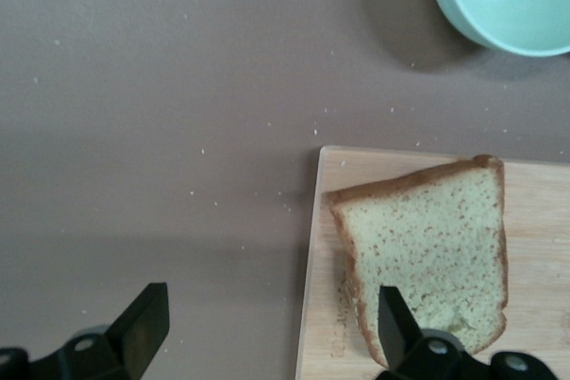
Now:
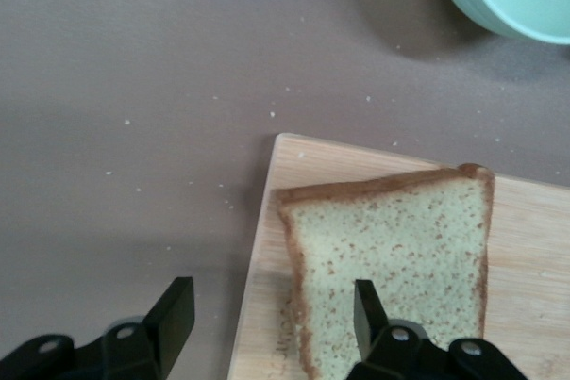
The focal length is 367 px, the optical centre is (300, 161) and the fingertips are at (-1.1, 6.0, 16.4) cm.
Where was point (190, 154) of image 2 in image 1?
[253, 171]
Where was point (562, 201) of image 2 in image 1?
[566, 177]
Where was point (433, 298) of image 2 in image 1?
[462, 267]
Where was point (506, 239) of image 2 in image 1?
[520, 214]
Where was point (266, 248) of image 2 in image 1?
[321, 240]
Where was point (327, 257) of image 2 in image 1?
[372, 242]
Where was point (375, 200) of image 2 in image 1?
[406, 193]
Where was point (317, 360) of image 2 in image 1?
[372, 325]
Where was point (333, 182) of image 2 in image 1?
[371, 182]
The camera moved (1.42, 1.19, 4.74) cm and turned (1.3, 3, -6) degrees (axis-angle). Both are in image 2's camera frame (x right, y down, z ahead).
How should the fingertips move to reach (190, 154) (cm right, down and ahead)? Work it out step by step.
Same point in image 1: (253, 171)
Lens distortion: small
Without the rotation = (253, 171) rotated by (-1.3, -3, 6) degrees = (232, 173)
Parallax in x = 232 − 190 = 42 px
Pixels from centre = 232 − 300 = -68 px
Depth = (focal length × move right − pixels from centre × move ahead) / parallax = (367 × 1.42 − (-68) × 4.74) / 42 = (521.14 − (-322.32)) / 42 = 843.46 / 42 = 20.1 cm
Right of the camera = (x − centre x) × depth / focal length = (190 − 300) × 20.1 / 367 = -6.0 cm
Down from the camera = (y − centre y) × depth / focal length = (154 − 161) × 20.1 / 367 = -0.4 cm
From the fingertips = (right, down, depth) − fingertips = (-6.0, -0.4, 20.1) − (-1.1, 6.0, 16.4) = (-4.9, -6.4, 3.7) cm
Would closing now pinch that exact spot? no
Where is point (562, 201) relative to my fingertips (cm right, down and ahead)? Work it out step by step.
Same point in image 1: (566, 177)
Lens distortion: small
Without the rotation = (566, 177) rotated by (-1.3, -3, 6) degrees = (535, 210)
Parallax in x = 535 − 562 = -27 px
Pixels from centre = 535 − 300 = 235 px
Depth = (focal length × move right − pixels from centre × move ahead) / parallax = (367 × 1.42 − 235 × 4.74) / (-27) = (521.14 − 1113.9) / (-27) = -592.76 / (-27) = 22.0 cm
Right of the camera ≈ 15.9 cm
Down from the camera ≈ 2.4 cm
From the fingertips = (right, down, depth) − fingertips = (15.9, 2.4, 22.0) − (-1.1, 6.0, 16.4) = (17.0, -3.6, 5.6) cm
Would closing now pinch that exact spot? no
